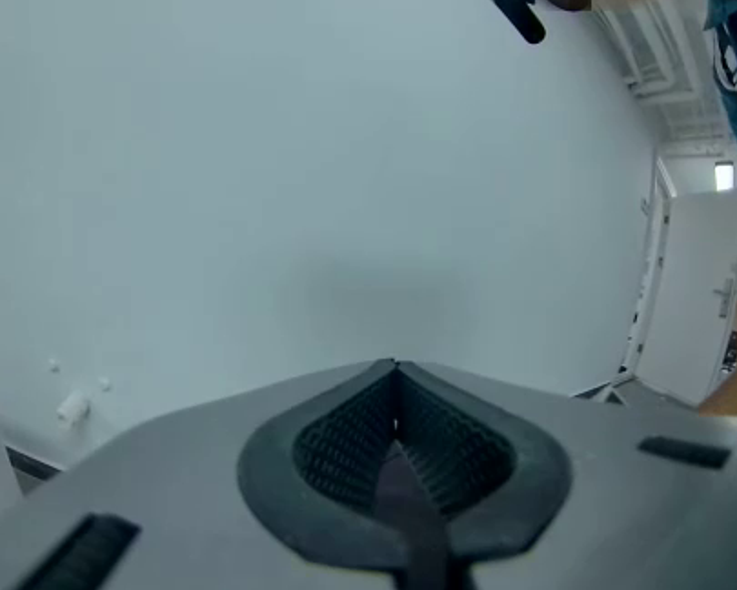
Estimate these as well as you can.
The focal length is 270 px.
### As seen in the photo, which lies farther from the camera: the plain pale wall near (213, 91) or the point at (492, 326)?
point at (492, 326)

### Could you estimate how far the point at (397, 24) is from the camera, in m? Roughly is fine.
0.51

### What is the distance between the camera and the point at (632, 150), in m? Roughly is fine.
1.16

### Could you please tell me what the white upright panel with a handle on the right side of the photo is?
It is a white door.

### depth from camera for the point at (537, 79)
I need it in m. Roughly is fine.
0.73

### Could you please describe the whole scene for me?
A dark gripper with textured inner surfaces sits at the bottom of the view, over a smooth grey surface. Behind it is a large, bare, pale wall. On the right there is a white door, with white pipes along the ceiling above.

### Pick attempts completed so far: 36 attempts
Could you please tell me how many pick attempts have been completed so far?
36 attempts

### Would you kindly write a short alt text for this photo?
A wrist-camera view of dark gripper fingers in front of a plain pale wall, with a doorway off to the right.

